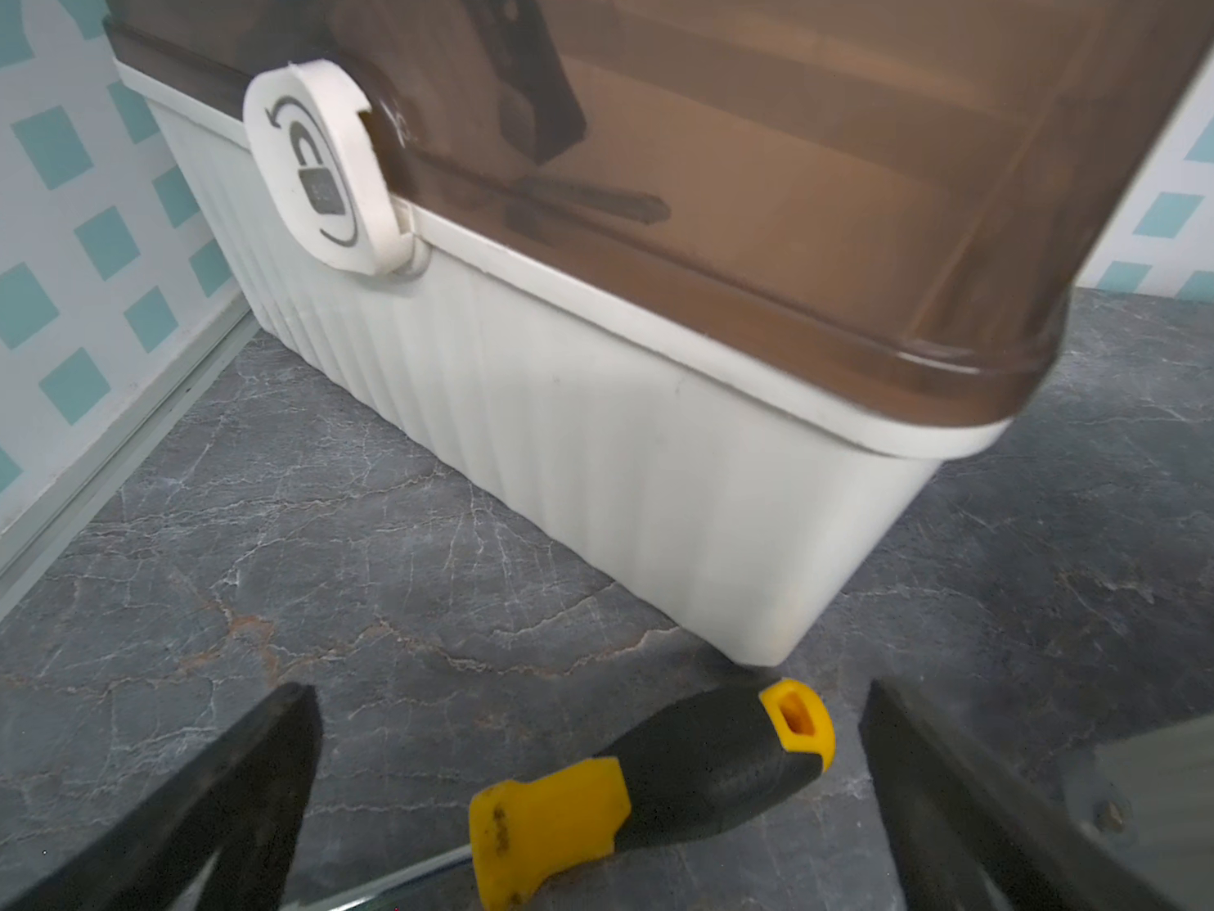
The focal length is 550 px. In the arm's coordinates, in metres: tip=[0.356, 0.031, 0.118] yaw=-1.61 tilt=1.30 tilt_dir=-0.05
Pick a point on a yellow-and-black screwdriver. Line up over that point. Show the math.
Yellow-and-black screwdriver: at (590, 820)
Where the gripper would land: (577, 852)
Offset right in the image: about 0.004 m
Offset up in the image: about 0.007 m
Image right, in the arm's axes = (cos(yaw), sin(yaw)) = (cos(-1.61), sin(-1.61)) = (-0.039, -0.999)
Image up, in the arm's axes = (-sin(yaw), cos(yaw)) = (0.999, -0.039)
Move = offset right * image right + offset up * image up = 0.004 * (-0.039, -0.999) + 0.007 * (0.999, -0.039) = (0.007, -0.004) m
Target = tip + move = (0.356, 0.031) + (0.007, -0.004) = (0.363, 0.027) m
Distance to move = sqrt(0.007^2 + (-0.004)^2) = 0.008 m
Lined up to begin with (within 0.02 m)? 0.008 < 0.02, so yes
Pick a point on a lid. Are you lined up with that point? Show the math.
Lid: at (813, 135)
Where the gripper would land: (577, 852)
Offset right in the image: about 0.035 m
Offset up in the image: about 0.059 m
Image right, in the arm's axes = (cos(yaw), sin(yaw)) = (cos(-1.61), sin(-1.61)) = (-0.039, -0.999)
Image up, in the arm's axes = (-sin(yaw), cos(yaw)) = (0.999, -0.039)
Move = offset right * image right + offset up * image up = 0.035 * (-0.039, -0.999) + 0.059 * (0.999, -0.039) = (0.058, -0.037) m
Target = tip + move = (0.356, 0.031) + (0.058, -0.037) = (0.414, -0.006) m
Distance to move = sqrt(0.058^2 + (-0.037)^2) = 0.069 m
Lined up (within 0.02 m)? 0.069 >= 0.02, so no
